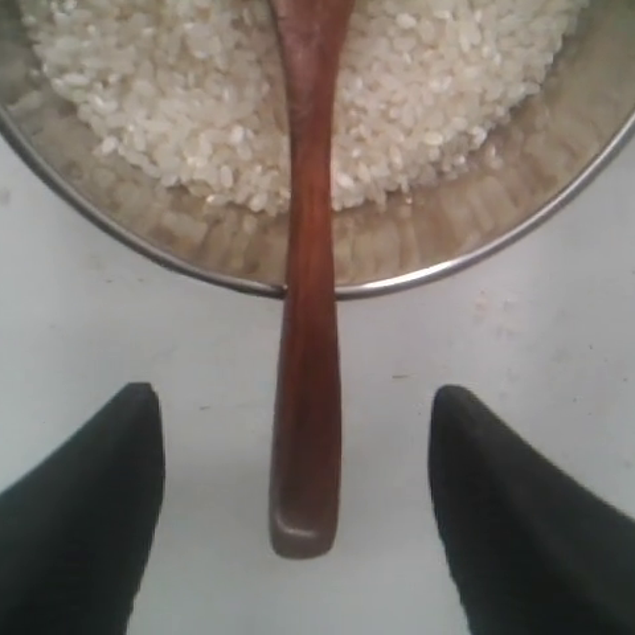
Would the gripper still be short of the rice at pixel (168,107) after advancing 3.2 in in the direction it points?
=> no
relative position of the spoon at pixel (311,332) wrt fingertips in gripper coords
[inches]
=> right by 0.1; up by 0.7; forward by 0.7
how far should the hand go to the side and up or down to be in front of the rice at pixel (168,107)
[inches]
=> left by 1.0; up by 2.3
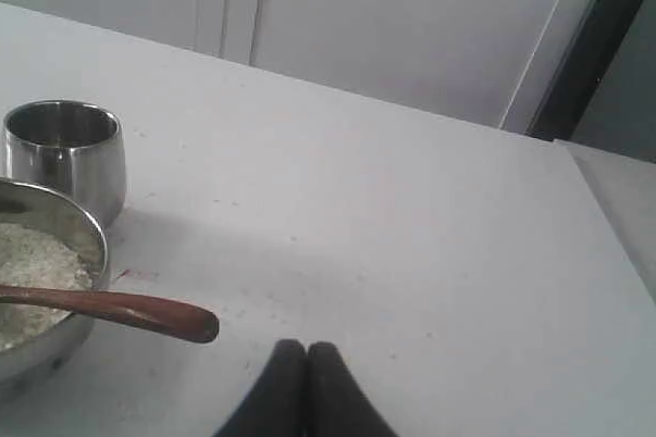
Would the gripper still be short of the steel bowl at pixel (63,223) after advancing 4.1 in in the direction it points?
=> yes
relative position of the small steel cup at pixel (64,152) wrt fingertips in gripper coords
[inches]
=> left by 5.9; up by 0.1; forward by 9.3
